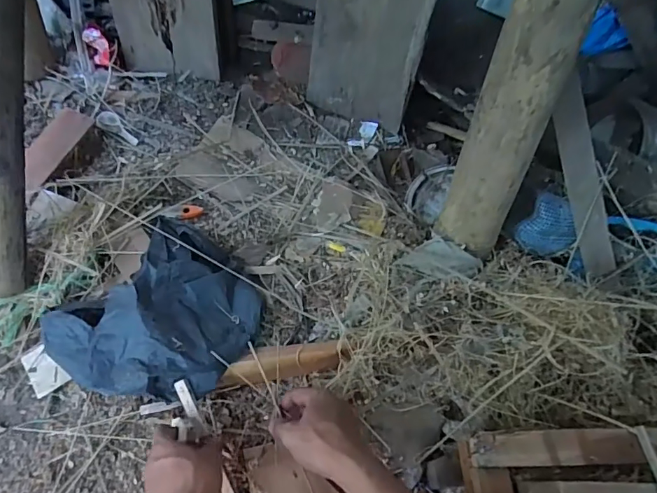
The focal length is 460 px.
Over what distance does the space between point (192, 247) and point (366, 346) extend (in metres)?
0.258

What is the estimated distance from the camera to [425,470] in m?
0.530

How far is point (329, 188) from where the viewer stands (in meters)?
0.720

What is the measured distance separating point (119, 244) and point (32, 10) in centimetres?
45.7

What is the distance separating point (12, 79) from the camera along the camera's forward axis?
48.8 centimetres

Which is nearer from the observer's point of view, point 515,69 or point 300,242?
point 515,69

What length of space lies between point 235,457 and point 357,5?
2.066ft

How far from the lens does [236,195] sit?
698mm

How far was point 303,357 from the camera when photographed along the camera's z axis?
0.563 meters

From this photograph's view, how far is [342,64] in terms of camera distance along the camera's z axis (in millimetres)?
751

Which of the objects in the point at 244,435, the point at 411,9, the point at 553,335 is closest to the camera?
the point at 553,335

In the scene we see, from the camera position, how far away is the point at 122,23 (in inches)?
30.22

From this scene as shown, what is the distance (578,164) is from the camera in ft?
1.941

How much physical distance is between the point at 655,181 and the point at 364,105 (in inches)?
16.72

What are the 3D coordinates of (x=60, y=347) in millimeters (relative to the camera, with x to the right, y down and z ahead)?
(-317, 119, 528)

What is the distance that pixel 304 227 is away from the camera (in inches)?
26.90

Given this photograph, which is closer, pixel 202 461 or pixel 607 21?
pixel 202 461

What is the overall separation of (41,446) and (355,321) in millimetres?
399

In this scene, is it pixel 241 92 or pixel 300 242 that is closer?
pixel 300 242

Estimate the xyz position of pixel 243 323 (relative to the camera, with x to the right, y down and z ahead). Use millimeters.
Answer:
(-107, 97, 575)

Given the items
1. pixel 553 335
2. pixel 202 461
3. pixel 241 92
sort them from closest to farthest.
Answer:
1. pixel 202 461
2. pixel 553 335
3. pixel 241 92

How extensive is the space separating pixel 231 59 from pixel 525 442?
780 millimetres

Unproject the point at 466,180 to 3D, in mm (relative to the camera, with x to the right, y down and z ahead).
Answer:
(171, -82, 588)
